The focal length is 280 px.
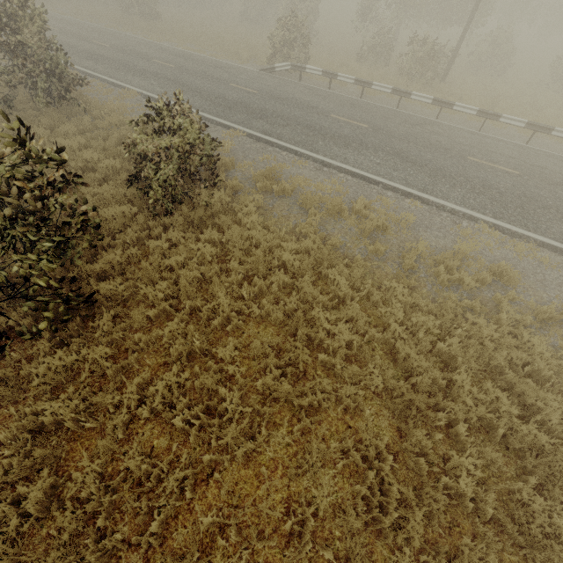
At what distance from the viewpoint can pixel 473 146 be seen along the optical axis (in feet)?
37.4

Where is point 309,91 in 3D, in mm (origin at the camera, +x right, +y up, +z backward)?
(1455, 10000, -14781)

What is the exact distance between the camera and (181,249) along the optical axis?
638 cm

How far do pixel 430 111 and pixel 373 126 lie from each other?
531 centimetres

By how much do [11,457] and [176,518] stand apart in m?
2.55

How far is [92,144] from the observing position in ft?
31.4

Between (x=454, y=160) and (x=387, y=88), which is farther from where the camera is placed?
(x=387, y=88)

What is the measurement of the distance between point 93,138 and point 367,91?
13903mm

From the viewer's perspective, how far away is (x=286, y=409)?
471cm

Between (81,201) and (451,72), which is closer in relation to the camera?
(81,201)

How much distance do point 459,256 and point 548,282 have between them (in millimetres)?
2237

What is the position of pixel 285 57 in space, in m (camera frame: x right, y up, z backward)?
(0.24, 13.53, -17.02)

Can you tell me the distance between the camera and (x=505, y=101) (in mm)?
16500

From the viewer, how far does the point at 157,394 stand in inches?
172

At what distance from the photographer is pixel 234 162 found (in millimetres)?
9539

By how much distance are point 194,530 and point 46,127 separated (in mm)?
13050

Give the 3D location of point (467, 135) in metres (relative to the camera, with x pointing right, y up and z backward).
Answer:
(8.15, 6.41, -12.33)

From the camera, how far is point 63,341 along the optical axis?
5117mm

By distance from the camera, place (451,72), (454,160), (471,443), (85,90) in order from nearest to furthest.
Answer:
(471,443) < (454,160) < (85,90) < (451,72)

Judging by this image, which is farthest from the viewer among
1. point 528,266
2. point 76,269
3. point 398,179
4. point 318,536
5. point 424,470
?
point 398,179

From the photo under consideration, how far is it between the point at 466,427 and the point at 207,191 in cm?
779

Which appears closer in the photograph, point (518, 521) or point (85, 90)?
point (518, 521)

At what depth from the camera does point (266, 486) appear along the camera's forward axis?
12.8 feet
